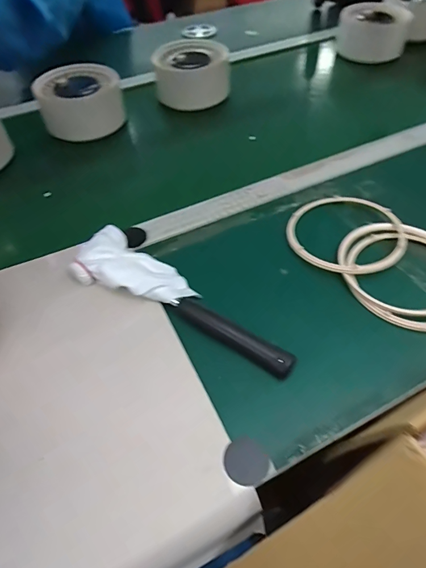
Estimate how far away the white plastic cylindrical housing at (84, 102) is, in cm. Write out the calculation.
Edge pixels: (33, 96), (123, 97)
Real size ≈ 16.4 cm
Apparent size = √((123 - 33)² + (97 - 96)²) = 90 px
Focal length ≈ 370 px
Depth = focal length · real size / apparent size = 370 · 16.4 / 90 = 67.4 cm
